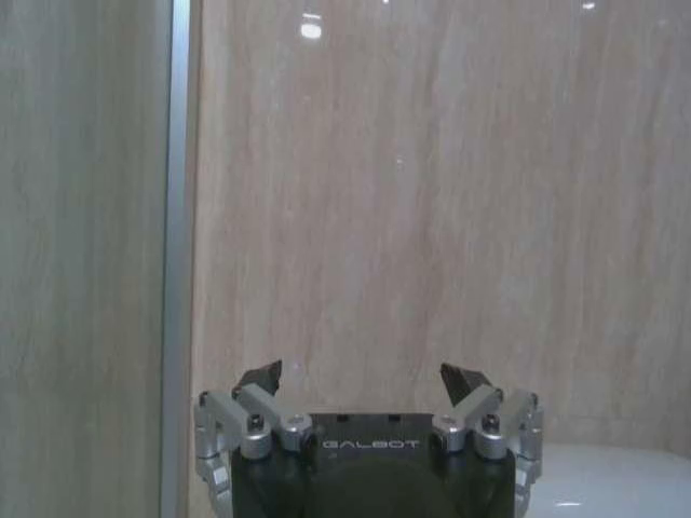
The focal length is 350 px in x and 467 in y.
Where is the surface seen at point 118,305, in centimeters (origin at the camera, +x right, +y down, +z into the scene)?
(-32.2, 4.1, 49.7)

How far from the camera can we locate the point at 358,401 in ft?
1.89

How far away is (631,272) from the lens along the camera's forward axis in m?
0.62

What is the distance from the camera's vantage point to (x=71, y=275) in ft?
1.62

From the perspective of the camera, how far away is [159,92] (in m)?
0.49

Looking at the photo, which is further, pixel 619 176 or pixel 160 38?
pixel 619 176

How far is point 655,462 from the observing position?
51.9cm

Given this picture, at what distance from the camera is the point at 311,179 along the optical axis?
55.3cm

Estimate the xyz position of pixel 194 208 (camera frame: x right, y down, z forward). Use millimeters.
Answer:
(-229, -66, 532)

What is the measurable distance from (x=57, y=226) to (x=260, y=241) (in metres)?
0.27

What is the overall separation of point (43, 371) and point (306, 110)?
1.525 ft

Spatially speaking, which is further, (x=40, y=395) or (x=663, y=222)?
(x=663, y=222)

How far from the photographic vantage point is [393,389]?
58.0 cm

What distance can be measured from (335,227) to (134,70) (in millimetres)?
320

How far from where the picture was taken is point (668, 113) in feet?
2.02

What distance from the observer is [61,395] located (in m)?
0.50

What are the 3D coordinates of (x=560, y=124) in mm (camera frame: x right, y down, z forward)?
(360, -181, 594)

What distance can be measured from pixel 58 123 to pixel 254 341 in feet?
1.14

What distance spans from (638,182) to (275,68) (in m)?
0.64

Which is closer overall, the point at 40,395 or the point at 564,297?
the point at 40,395

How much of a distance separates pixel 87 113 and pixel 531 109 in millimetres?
671
